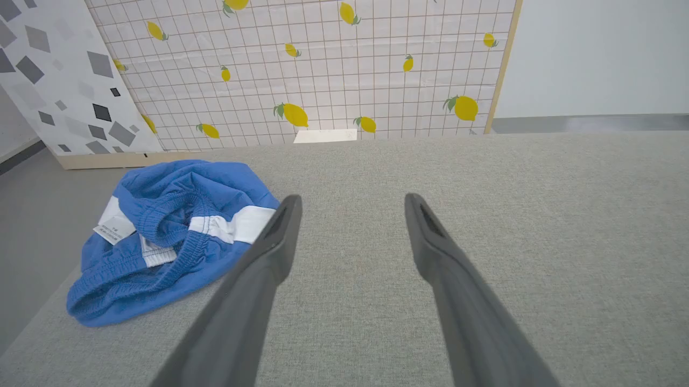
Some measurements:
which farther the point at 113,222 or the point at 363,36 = the point at 363,36
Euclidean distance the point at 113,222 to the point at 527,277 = 15 inches
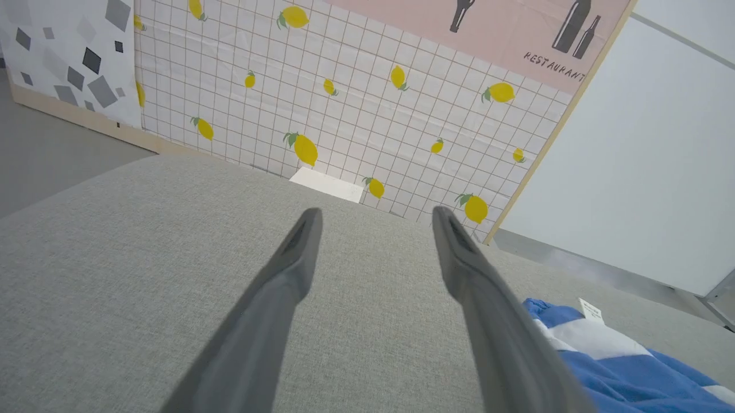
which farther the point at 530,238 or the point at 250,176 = the point at 530,238
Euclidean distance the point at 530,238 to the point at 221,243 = 47 inches
